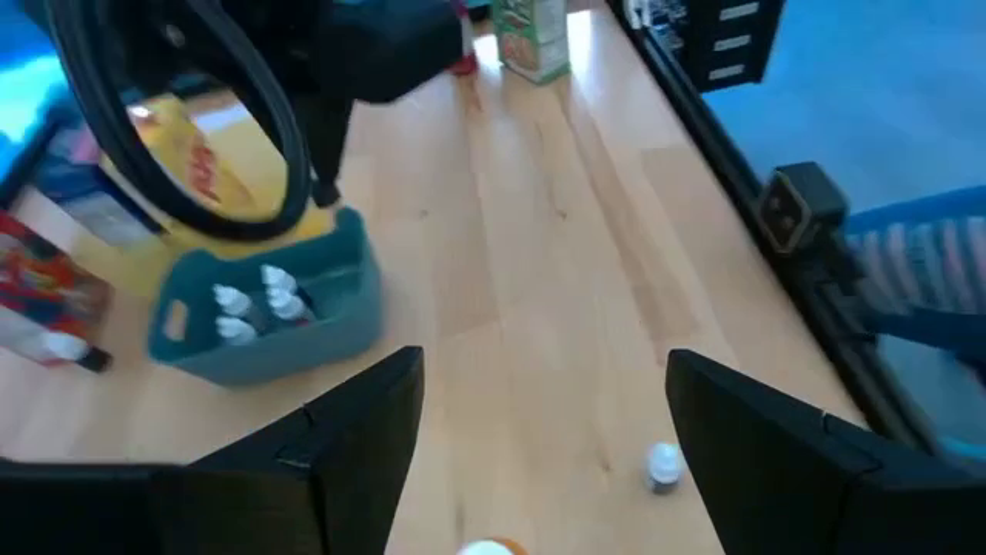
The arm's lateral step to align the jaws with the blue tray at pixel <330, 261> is 14.6 cm left.
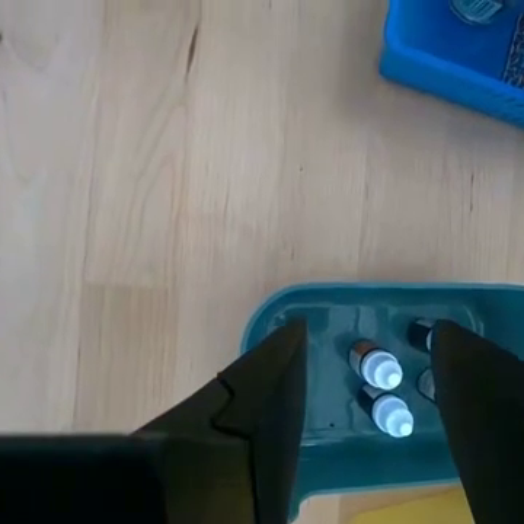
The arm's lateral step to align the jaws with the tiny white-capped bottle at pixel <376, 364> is 1.1 cm right.
